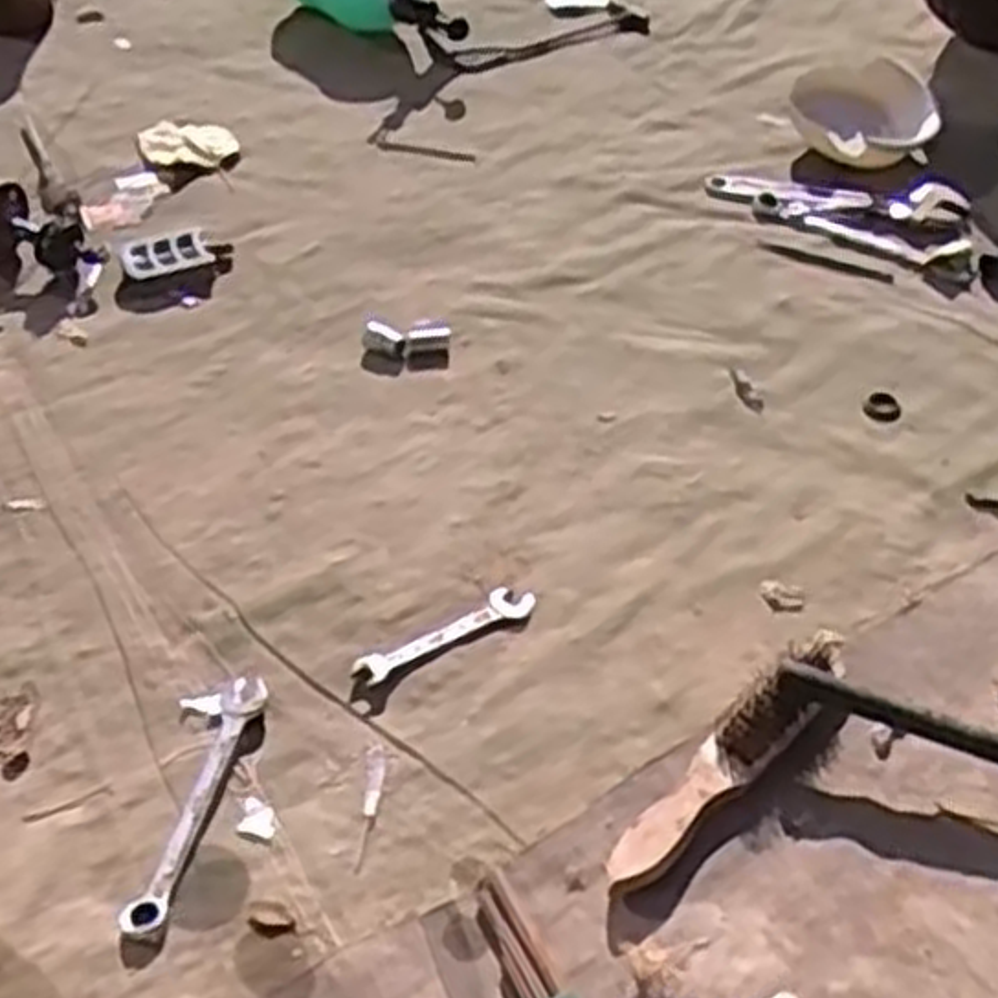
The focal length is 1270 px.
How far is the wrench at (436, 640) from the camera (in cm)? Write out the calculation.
Opposite edges: (350, 676), (534, 595)
Real size across the line of sight ≈ 15.9 cm
Size in the image = √((534 − 350)² + (676 − 595)²) = 201 px
Distance = focal length × real size ÷ size in the image = 1270 × 15.9 ÷ 201 = 100.5 cm
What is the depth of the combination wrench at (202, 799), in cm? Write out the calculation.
Opposite edges: (244, 676), (121, 939)
Real size across the line of sight ≈ 20.2 cm
Size in the image = √((244 − 121)² + (939 − 676)²) = 290 px
Distance = focal length × real size ÷ size in the image = 1270 × 20.2 ÷ 290 = 88.5 cm
